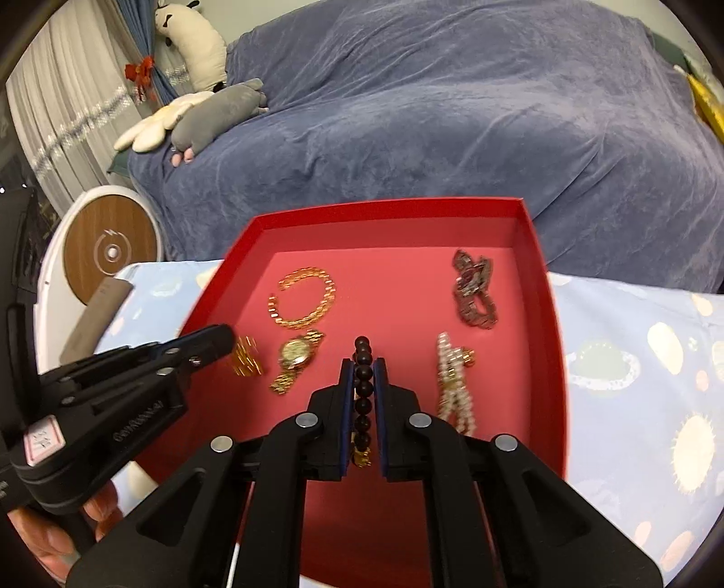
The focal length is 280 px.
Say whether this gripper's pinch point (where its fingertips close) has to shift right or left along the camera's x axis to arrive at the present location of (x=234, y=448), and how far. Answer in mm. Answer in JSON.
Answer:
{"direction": "left", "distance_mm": 36}

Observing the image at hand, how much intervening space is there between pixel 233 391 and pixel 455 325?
0.171 meters

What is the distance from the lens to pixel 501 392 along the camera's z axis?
0.143 metres

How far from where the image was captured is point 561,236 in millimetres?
495

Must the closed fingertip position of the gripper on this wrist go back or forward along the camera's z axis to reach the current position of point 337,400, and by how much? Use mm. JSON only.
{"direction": "back", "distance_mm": 37}

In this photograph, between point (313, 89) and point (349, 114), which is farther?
point (313, 89)

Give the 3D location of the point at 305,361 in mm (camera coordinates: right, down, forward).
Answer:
(-38, 46, 181)

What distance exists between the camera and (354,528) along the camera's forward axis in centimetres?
11.2

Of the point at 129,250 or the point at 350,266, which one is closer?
the point at 350,266

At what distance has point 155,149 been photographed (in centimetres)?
77.8

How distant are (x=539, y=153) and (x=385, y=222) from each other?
0.456 m

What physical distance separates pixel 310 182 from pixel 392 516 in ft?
2.259

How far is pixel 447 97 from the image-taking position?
517 millimetres

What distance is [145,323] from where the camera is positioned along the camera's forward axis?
0.892 ft

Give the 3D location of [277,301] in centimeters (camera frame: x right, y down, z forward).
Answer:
(-7.4, 0.7, 23.6)

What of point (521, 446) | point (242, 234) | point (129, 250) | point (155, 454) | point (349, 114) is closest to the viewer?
point (521, 446)

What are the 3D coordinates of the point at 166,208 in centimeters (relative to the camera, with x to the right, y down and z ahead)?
(-77.6, -33.7, 86.9)

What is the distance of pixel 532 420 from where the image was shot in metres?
0.123

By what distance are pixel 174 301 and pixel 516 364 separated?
0.347 meters

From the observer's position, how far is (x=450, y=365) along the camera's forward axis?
15.0 centimetres

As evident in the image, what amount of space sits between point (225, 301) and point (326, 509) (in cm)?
17.9

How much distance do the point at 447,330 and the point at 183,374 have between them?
158mm

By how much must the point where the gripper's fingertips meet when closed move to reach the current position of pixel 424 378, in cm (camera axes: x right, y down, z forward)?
(3.7, 1.6, 3.4)

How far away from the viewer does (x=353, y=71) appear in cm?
74.2

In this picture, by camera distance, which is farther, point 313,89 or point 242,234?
point 313,89

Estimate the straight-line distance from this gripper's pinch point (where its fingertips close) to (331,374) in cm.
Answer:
6.0

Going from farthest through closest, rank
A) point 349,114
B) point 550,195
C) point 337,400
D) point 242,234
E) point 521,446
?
point 349,114 > point 550,195 > point 242,234 > point 337,400 > point 521,446
